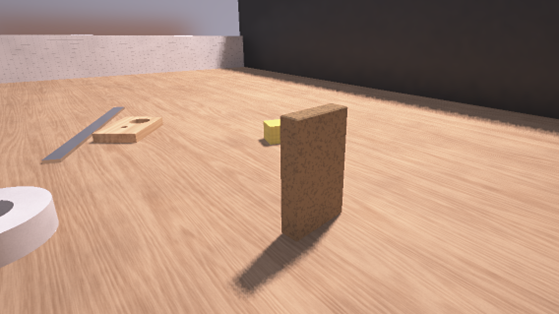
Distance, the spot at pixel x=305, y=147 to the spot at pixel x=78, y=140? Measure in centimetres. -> 30
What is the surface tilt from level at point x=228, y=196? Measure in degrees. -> 0
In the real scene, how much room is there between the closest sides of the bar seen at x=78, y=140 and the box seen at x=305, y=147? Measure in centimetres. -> 24
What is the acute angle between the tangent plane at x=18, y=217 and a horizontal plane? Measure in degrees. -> 0
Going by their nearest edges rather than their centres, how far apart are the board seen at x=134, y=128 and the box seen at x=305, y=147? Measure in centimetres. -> 24
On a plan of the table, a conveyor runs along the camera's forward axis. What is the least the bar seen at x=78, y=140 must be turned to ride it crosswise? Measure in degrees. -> 79
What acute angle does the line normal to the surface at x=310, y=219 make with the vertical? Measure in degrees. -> 90
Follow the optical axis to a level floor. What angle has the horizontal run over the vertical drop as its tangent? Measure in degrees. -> 68
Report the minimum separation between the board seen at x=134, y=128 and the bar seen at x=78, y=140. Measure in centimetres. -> 1
